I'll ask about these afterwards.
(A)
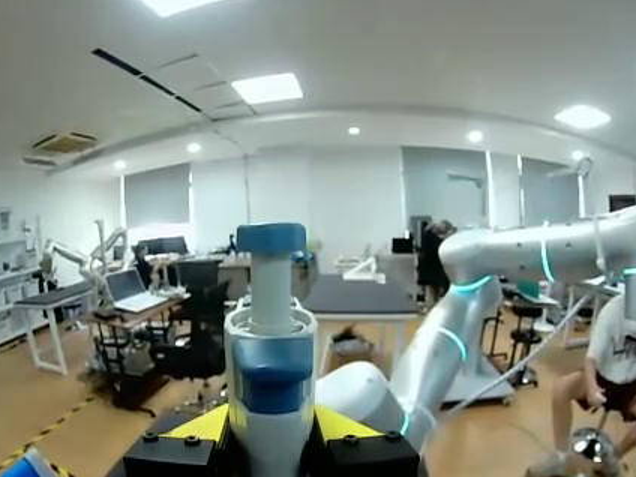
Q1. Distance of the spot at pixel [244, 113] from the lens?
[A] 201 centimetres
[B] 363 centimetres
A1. B

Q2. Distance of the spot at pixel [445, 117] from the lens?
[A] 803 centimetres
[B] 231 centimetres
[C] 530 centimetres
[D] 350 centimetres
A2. D

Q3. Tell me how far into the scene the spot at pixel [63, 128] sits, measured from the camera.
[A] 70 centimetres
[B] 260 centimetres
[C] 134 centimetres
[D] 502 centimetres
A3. B

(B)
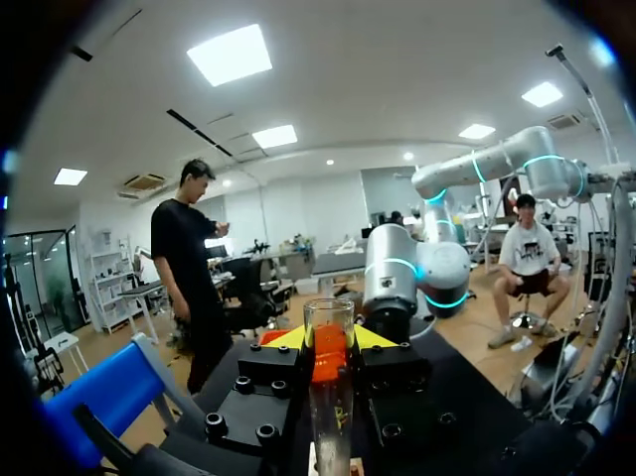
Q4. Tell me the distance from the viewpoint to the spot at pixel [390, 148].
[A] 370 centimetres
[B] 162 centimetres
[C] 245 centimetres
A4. A

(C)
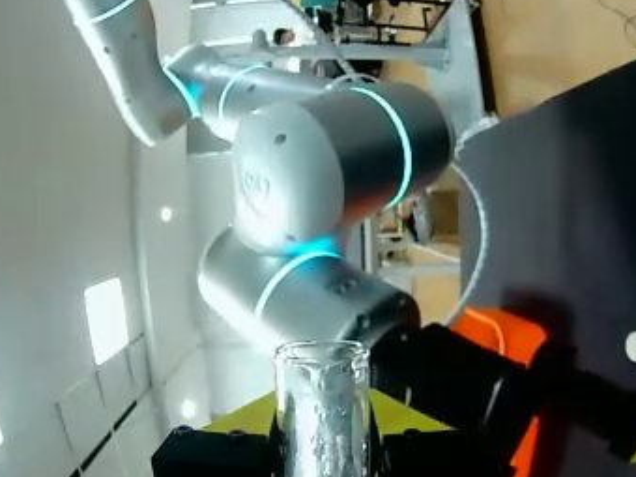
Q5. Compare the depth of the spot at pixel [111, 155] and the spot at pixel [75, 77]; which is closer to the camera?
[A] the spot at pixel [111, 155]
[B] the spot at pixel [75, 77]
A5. B

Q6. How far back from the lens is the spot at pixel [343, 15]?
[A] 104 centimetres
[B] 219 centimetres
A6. B

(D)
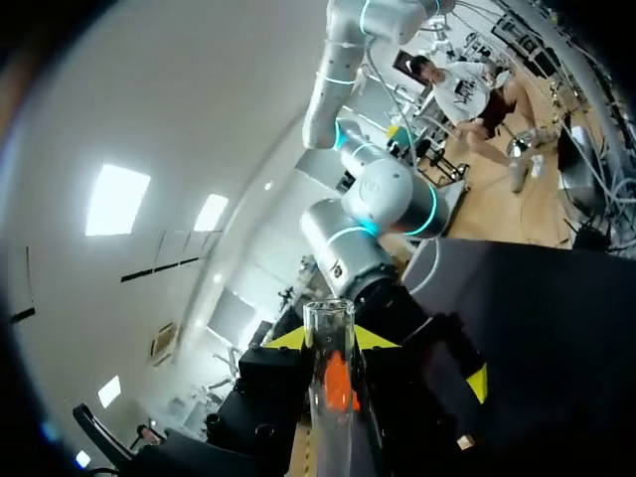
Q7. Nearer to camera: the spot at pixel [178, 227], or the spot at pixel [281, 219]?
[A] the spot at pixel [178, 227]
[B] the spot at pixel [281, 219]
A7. A

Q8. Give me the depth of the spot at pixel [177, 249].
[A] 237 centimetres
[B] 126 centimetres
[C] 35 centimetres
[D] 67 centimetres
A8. A

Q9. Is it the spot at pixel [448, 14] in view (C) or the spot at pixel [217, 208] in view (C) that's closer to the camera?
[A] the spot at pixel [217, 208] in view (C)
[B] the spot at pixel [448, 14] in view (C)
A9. B

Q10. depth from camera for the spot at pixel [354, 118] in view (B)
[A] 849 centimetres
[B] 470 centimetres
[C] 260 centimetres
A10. C

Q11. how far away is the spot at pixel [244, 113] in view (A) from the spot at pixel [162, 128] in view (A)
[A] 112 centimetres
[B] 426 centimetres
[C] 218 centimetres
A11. A

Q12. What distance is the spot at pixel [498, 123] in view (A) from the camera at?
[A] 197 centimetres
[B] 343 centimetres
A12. B

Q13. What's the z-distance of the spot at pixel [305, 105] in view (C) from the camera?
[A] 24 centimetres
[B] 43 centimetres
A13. A

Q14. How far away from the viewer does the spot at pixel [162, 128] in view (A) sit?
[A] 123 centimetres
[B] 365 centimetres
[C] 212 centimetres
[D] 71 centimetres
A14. B

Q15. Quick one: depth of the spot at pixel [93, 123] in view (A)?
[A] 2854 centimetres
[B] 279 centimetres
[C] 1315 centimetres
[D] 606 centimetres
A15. B

